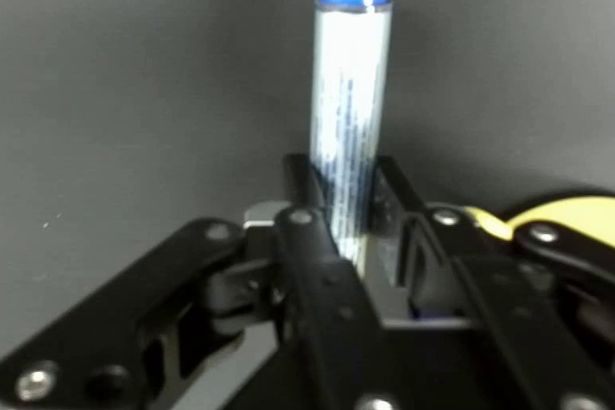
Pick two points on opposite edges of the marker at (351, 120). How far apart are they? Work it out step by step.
Actual size: about 1.8 cm
Opposite edges: (311, 117), (379, 123)
Apparent size = sqrt((379 - 311)^2 + (123 - 117)^2) = 68 px
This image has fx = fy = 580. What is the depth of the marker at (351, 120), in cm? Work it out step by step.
Depth = focal length * actual size / apparent size = 580 * 1.8 / 68 = 15.4 cm
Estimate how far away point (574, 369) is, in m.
0.076
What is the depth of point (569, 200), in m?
0.203
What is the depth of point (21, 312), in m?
0.250
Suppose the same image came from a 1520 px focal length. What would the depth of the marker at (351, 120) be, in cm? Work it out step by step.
Depth = focal length * actual size / apparent size = 1520 * 1.8 / 68 = 40.2 cm
